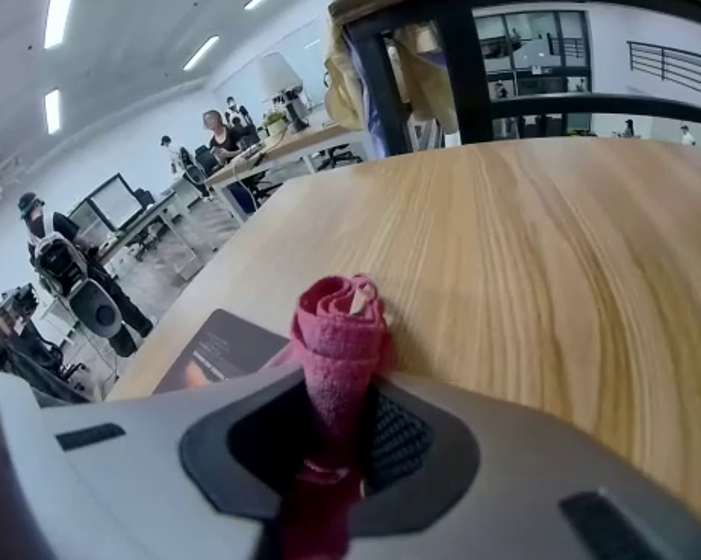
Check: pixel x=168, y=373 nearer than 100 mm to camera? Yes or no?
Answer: No
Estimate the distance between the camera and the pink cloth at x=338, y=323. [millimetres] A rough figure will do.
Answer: 85
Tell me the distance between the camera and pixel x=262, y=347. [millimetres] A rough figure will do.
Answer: 156
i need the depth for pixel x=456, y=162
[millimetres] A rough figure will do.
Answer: 236
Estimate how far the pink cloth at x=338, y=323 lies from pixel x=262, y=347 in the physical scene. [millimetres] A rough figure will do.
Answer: 97
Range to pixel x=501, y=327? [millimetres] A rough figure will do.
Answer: 110
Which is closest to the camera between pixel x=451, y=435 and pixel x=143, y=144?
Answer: pixel x=451, y=435
